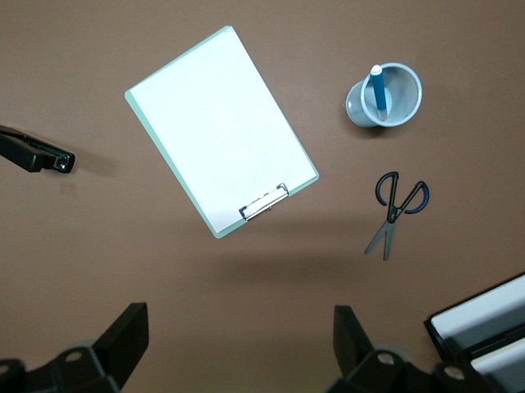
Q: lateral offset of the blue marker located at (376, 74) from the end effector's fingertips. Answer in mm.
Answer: 168 to the right
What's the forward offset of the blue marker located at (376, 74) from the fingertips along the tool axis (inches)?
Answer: 12
